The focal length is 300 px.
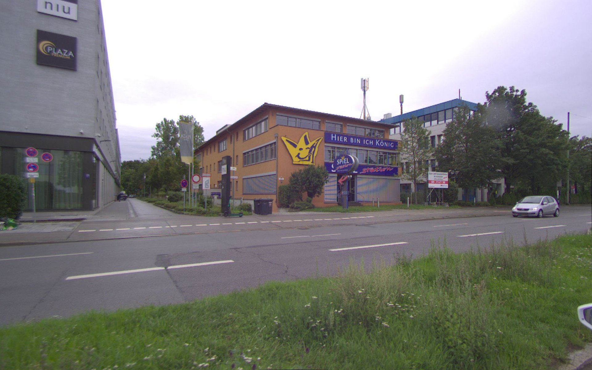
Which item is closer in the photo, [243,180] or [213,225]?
[213,225]

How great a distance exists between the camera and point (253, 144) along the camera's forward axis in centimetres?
3511

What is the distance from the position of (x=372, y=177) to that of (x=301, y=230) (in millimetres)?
24420

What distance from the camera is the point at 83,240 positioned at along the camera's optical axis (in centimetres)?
1060

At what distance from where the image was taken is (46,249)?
29.1 feet

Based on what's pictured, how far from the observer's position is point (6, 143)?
1795 centimetres

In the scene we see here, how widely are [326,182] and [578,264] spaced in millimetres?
28017

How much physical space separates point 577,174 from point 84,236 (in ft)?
186

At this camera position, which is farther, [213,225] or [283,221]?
[283,221]

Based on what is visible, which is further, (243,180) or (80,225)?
(243,180)

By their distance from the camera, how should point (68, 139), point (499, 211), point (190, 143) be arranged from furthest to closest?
point (499, 211) → point (190, 143) → point (68, 139)

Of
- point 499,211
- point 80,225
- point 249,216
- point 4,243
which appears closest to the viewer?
point 4,243

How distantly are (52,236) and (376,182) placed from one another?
103 feet

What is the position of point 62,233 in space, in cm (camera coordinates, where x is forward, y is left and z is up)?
(1143, 888, -169)

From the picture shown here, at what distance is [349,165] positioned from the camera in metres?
24.0

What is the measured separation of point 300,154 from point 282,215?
12928 mm

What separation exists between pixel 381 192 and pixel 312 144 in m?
11.3

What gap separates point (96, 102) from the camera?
73.1 feet

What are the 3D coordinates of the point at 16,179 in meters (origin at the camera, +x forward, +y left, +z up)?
(15.10, 14.02, 0.38)

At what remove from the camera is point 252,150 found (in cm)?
3591

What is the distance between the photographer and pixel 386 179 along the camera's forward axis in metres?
37.4

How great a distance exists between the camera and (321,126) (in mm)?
34942

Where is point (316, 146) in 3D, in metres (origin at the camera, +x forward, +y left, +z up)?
(31.89, -1.89, 4.12)
